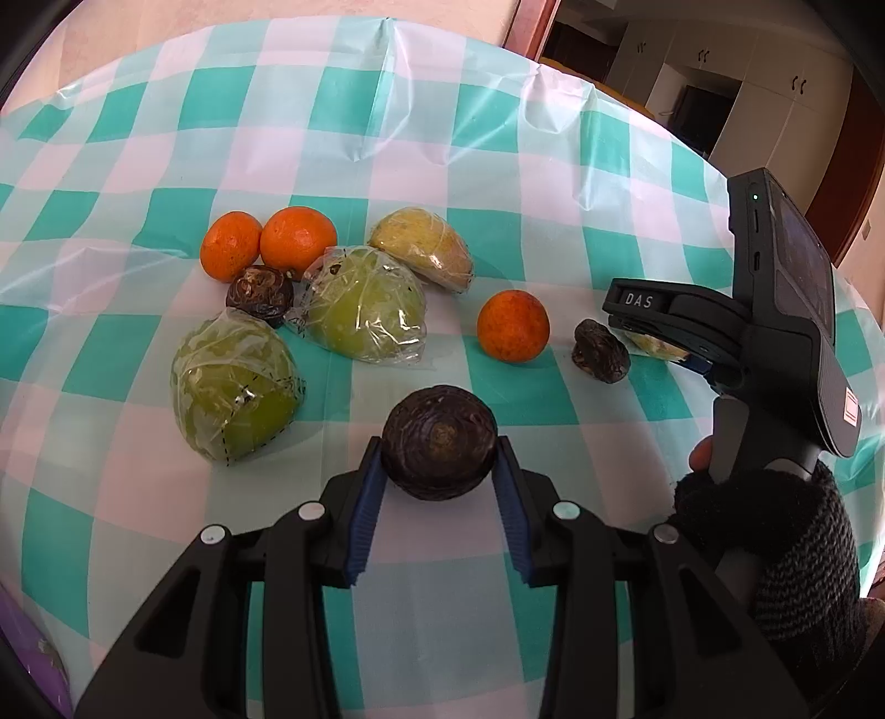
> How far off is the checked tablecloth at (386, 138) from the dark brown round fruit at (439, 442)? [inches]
The estimated distance from the checked tablecloth at (386, 138) to the dark brown round fruit at (439, 442) is 8.9 in.
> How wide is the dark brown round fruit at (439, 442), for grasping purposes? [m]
The width across the dark brown round fruit at (439, 442) works out to 0.038 m.
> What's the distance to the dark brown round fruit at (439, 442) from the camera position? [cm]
Looking through the camera, the dark brown round fruit at (439, 442) is about 10.8 cm away.
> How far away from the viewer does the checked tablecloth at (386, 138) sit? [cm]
The z-distance from the camera to the checked tablecloth at (386, 138) is 21.5 cm.
